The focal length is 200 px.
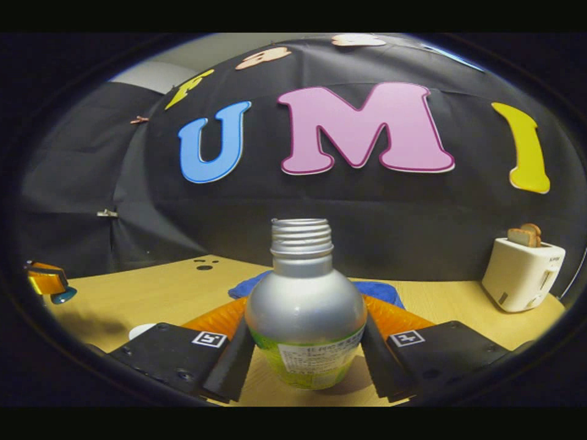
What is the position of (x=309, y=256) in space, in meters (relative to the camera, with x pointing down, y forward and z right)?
(0.019, 0.091, 0.007)

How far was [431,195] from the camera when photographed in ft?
1.147

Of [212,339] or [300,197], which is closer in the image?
[212,339]

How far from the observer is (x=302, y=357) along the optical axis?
78 mm

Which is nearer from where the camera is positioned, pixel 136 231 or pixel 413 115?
pixel 413 115

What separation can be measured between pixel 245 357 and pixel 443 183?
0.460m

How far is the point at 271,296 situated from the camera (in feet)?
0.295

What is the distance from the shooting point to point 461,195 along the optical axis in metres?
0.315

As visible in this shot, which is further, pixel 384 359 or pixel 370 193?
pixel 370 193

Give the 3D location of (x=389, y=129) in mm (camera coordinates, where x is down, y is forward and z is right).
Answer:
(-228, 358, 201)

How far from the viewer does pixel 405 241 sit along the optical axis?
0.393 meters

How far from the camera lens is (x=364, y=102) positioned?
365 mm

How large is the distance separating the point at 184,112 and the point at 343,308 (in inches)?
33.06

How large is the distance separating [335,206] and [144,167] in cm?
73.7

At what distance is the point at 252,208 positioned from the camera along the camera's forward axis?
1.828 feet

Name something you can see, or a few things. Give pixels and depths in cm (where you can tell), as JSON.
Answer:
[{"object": "open-necked bottle", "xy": [304, 293], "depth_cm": 8.7}, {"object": "white toaster", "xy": [523, 275]}]

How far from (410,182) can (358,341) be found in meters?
0.390

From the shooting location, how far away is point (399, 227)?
15.54 inches
